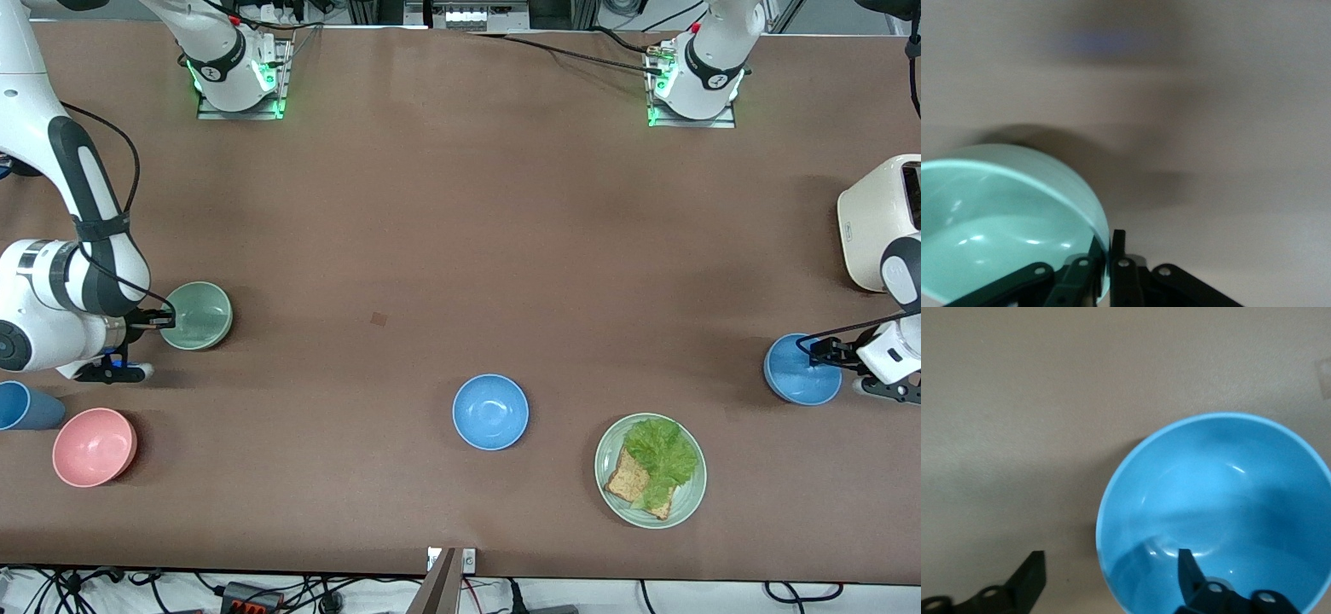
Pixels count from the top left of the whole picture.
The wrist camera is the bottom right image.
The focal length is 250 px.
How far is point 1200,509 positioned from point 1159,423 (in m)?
0.07

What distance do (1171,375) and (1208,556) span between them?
0.14 meters

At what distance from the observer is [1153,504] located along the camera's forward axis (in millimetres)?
179

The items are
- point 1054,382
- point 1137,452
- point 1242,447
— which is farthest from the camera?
point 1054,382

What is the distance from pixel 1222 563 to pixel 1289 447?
9.5 cm

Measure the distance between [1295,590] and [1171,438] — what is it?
119 mm

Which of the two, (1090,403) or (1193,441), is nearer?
(1193,441)

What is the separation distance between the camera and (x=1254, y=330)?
0.17 m

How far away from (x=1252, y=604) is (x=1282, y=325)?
0.596ft

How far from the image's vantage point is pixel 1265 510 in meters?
0.17

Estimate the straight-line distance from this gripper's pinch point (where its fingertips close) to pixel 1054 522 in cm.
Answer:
5.5

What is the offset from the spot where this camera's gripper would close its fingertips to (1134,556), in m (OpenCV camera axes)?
(0.014, 0.001, 0.003)

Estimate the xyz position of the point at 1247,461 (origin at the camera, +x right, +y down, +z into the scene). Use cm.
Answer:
(8.0, -0.1, 16.5)

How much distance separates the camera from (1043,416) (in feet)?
0.59

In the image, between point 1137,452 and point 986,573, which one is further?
point 986,573

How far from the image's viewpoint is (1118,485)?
14.1 cm

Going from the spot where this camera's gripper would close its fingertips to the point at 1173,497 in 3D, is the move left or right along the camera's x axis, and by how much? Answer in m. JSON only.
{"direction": "right", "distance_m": 0.043}

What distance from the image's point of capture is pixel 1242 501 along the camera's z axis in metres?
0.18

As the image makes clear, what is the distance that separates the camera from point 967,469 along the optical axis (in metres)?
0.18

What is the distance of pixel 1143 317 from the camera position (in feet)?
0.57

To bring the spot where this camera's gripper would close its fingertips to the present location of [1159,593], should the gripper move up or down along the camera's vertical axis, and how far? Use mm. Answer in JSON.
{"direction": "down", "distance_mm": 23}

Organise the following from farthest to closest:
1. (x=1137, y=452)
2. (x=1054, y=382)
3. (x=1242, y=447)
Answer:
(x=1054, y=382)
(x=1242, y=447)
(x=1137, y=452)

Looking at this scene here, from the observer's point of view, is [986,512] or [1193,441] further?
[986,512]

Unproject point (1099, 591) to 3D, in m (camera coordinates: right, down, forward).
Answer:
(-0.023, 0.101, 0.195)

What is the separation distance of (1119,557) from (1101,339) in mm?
149

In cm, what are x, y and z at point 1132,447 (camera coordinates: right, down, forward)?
(0.3, -1.1, 18.3)

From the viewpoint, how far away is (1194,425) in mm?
139
